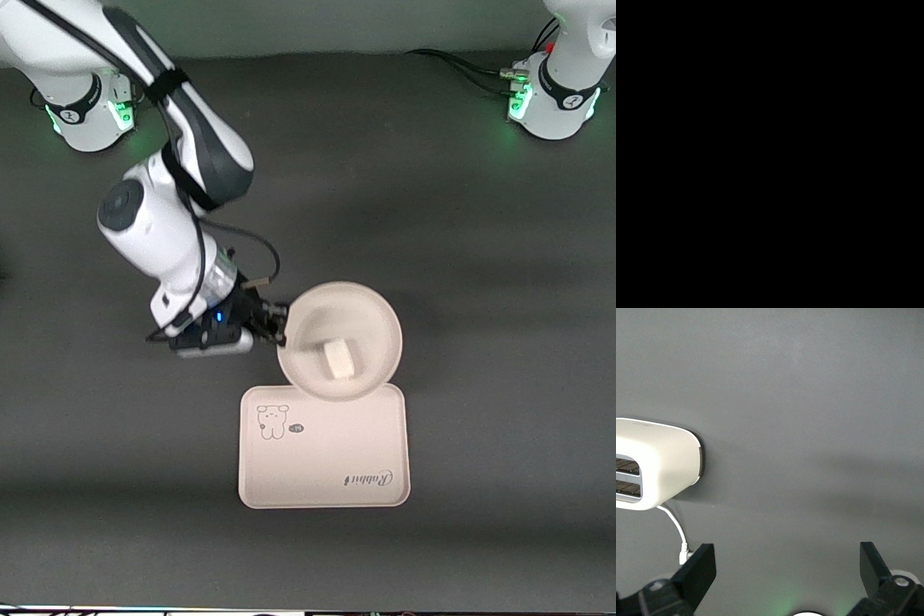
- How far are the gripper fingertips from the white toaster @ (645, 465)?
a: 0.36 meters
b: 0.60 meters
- a
